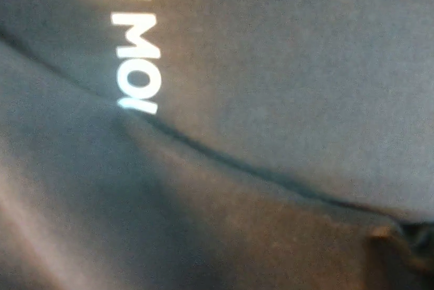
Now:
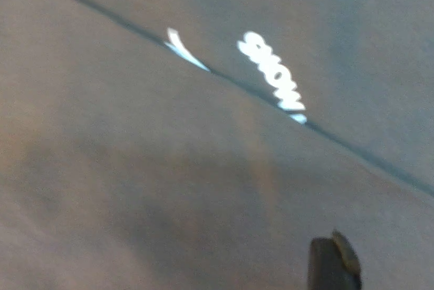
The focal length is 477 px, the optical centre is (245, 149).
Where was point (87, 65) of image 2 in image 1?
out of view
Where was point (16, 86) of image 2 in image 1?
out of view
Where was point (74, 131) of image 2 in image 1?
out of view
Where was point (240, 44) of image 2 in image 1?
out of view
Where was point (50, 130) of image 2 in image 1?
out of view
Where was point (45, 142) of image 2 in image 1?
out of view
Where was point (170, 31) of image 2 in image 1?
out of view
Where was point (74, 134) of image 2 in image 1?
out of view
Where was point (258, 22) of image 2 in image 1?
out of view
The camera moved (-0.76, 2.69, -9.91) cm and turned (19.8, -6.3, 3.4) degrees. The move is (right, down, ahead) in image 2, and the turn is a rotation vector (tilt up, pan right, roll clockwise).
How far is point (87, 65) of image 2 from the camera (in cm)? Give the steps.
Match in image 1: out of view, so can't triangulate
Depth ≈ 19.2 cm
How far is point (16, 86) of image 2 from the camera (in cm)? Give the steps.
Match in image 1: out of view, so can't triangulate
Depth ≈ 19.2 cm
